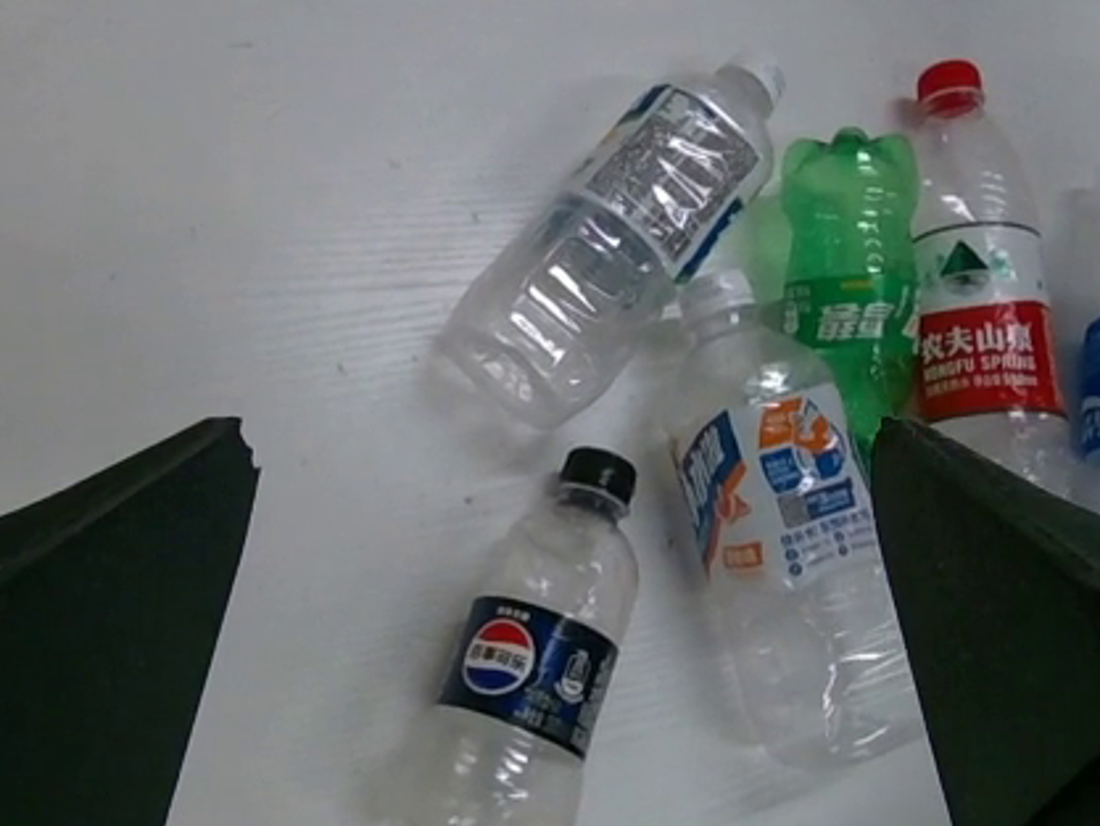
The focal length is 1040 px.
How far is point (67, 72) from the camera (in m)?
0.41
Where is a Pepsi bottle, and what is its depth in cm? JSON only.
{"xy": [494, 761], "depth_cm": 33.8}
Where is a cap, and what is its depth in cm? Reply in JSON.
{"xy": [586, 468], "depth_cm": 40.6}
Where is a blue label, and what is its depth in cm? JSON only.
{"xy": [528, 668], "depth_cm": 35.2}
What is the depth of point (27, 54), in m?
0.41
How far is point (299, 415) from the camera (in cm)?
40.3
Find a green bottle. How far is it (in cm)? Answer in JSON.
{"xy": [850, 191], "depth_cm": 45.2}
